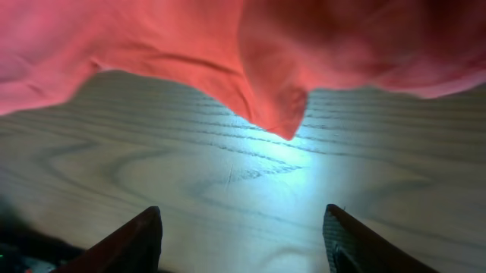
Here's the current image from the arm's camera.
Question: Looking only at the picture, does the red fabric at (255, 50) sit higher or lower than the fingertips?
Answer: The red fabric at (255, 50) is higher in the picture.

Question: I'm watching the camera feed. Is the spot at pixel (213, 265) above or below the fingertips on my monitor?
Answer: In the picture, the spot at pixel (213, 265) is below the fingertips.

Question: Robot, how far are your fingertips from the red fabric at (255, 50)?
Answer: It's 4.0 inches.

